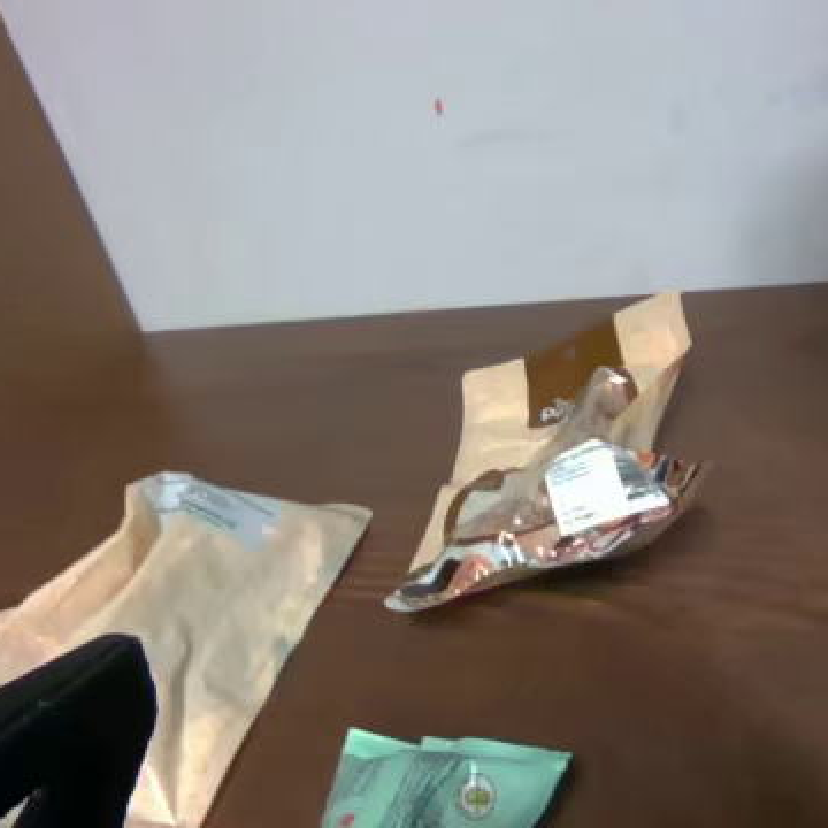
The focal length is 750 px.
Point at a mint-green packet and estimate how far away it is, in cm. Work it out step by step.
Location: (442, 783)
Edge pixels: (336, 778), (560, 778)
Apparent size = 560 − 336 = 224 px
Actual size ≈ 7.5 cm
Depth = focal length × actual size / apparent size = 750 × 7.5 / 224 = 25.1 cm
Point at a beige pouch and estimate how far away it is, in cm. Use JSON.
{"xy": [208, 578], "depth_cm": 34.8}
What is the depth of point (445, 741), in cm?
27.9
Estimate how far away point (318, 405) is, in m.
0.55
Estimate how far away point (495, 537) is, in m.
0.34
